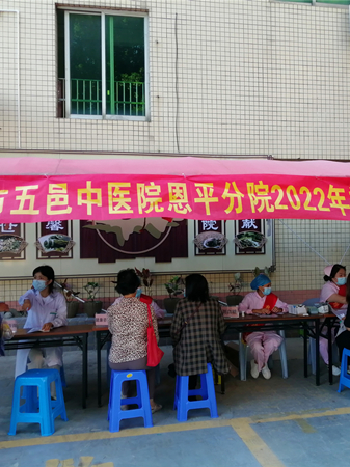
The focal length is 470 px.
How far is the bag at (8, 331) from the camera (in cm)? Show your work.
Opposite edges: (6, 321), (6, 339)
Actual size ≈ 15.7 cm
Apparent size = 339 - 321 = 18 px
Distance from the camera = focal length × actual size / apparent size = 470 × 15.7 / 18 = 409.9 cm
